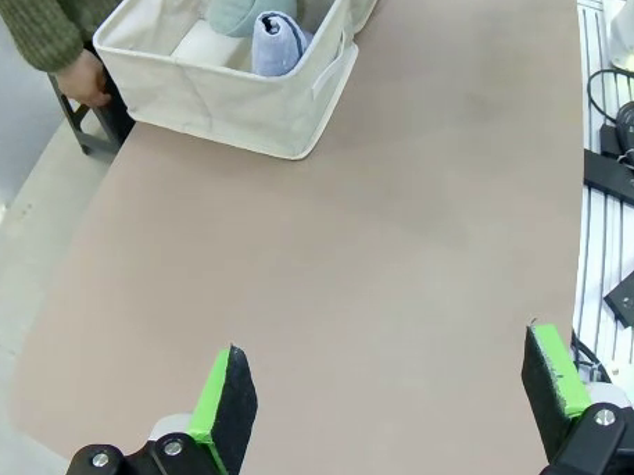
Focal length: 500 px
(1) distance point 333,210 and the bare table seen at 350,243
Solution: 0.046 meters.
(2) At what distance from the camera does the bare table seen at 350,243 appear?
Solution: 0.558 meters.
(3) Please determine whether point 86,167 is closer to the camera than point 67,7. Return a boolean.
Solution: False
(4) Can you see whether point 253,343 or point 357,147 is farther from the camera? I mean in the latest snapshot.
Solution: Point 357,147.
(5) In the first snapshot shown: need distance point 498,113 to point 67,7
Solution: 0.711 meters.
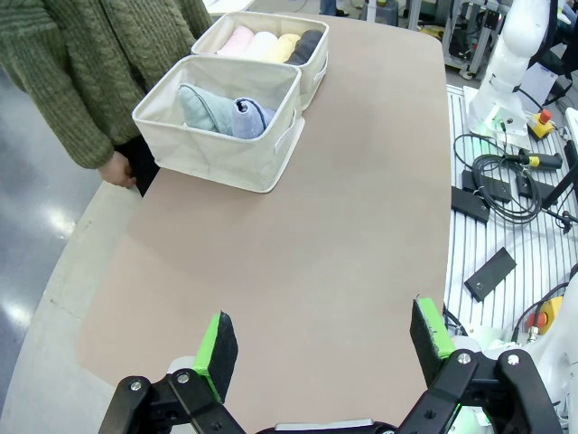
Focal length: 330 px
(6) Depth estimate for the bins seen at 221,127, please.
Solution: 0.546 meters.
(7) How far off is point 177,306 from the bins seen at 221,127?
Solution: 0.315 meters.
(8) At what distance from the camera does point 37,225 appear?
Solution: 1.663 meters.
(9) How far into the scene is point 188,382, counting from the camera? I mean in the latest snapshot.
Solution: 0.093 meters.
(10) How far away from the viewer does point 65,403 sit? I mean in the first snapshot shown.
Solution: 0.499 meters.
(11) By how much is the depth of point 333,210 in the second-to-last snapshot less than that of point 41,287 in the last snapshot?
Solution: 0.875 meters.
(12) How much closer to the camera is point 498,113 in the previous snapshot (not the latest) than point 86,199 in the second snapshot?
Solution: 1.108 meters.
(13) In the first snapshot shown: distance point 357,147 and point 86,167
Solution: 1.419 meters.
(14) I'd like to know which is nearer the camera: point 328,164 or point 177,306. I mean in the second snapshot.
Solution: Point 177,306.
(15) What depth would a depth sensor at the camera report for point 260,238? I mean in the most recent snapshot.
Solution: 0.569 meters.
